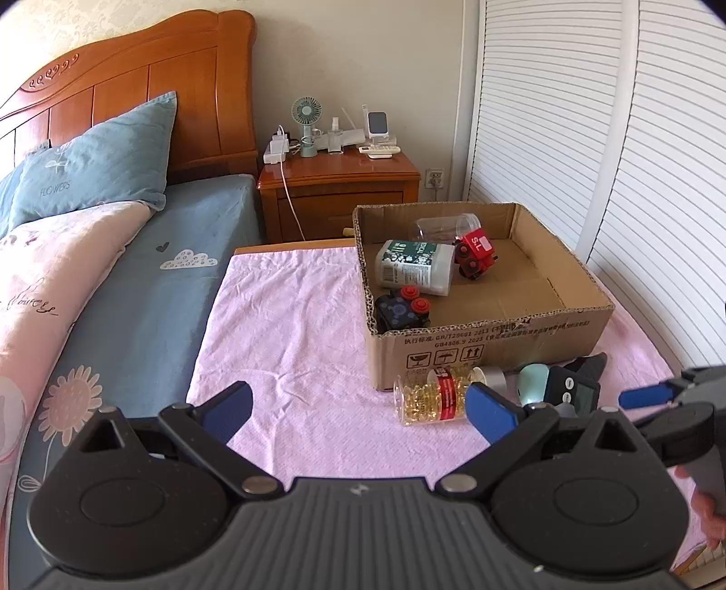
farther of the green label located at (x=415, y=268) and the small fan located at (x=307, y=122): the small fan
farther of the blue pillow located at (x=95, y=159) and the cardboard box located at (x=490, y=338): the blue pillow
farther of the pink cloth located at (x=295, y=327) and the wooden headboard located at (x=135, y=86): the wooden headboard
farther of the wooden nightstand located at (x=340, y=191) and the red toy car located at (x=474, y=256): the wooden nightstand
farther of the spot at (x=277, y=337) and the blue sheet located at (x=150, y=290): the blue sheet located at (x=150, y=290)
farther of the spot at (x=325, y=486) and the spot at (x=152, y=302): the spot at (x=152, y=302)
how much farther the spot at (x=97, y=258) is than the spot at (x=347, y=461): 305 mm
